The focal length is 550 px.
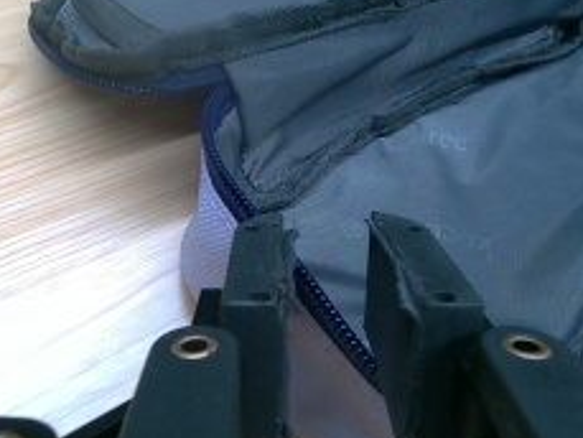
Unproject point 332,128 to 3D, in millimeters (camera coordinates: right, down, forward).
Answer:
(13, -29, 178)

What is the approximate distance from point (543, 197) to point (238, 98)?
4.02 inches

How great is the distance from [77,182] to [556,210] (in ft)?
0.485

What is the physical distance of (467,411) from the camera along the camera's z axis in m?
0.073

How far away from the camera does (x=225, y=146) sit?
145mm

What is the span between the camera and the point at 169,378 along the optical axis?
6.2 cm

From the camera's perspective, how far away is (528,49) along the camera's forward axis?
217mm

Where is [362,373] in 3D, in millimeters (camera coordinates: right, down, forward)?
(11, 25, 89)

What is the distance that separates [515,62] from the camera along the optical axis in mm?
210

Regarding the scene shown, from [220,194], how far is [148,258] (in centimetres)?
6.0

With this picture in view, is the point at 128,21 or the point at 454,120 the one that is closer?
the point at 128,21

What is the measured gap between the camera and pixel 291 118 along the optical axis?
6.64 inches

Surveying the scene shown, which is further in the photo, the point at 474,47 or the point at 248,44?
the point at 474,47

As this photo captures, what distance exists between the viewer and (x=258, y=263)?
0.082 m

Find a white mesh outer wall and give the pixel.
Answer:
(212,238)

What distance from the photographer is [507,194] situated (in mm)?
178

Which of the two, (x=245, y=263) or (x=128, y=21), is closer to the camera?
(x=245, y=263)

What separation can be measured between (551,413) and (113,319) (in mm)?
113
